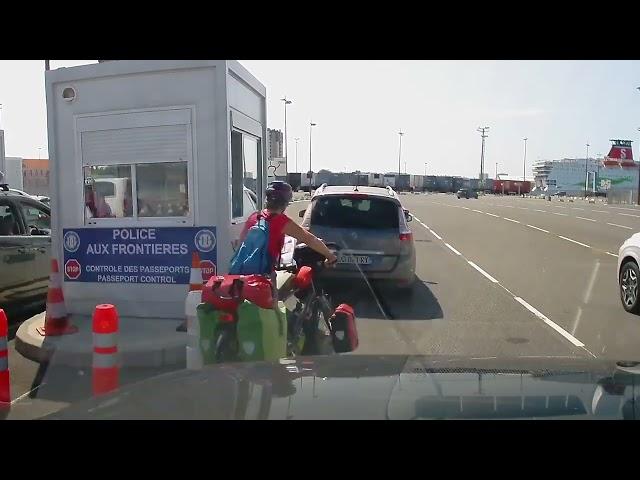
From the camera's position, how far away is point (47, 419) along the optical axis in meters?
2.52

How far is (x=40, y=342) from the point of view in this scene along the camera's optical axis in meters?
6.51

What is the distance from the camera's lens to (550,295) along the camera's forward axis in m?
10.1

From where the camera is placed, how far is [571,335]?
737cm

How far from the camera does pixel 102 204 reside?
23.8 feet

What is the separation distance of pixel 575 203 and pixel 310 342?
2324 inches

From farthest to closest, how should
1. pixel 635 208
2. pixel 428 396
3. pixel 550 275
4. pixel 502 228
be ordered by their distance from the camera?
pixel 635 208, pixel 502 228, pixel 550 275, pixel 428 396

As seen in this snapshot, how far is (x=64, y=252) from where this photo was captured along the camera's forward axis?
732 centimetres

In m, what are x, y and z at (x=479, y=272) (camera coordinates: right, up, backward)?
(3.18, -0.65, -12.66)

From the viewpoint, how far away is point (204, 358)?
4.47m

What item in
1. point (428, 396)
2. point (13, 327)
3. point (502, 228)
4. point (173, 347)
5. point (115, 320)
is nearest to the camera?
point (428, 396)

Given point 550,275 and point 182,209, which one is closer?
point 182,209

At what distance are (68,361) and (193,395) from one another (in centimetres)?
392

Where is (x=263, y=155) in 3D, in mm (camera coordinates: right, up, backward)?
(-781, 1168, -8773)

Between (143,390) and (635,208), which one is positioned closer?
(143,390)

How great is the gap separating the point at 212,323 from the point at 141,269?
2892 mm

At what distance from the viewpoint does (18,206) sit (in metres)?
8.78

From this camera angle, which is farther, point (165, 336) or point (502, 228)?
point (502, 228)

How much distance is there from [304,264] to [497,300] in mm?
4775

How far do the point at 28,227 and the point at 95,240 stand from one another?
2402mm

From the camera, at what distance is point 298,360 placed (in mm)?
3668

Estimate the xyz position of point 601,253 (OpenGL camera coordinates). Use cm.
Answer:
(714, -34, -1609)

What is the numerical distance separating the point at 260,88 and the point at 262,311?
180 inches
